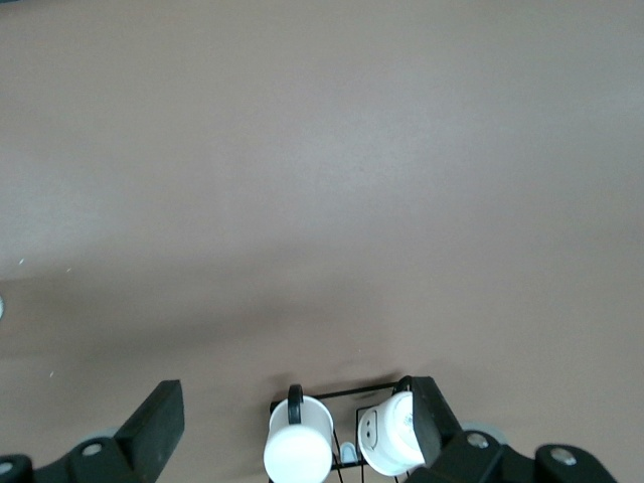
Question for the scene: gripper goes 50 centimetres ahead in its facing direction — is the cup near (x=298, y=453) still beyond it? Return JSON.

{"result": false}

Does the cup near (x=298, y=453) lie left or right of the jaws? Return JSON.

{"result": "left"}

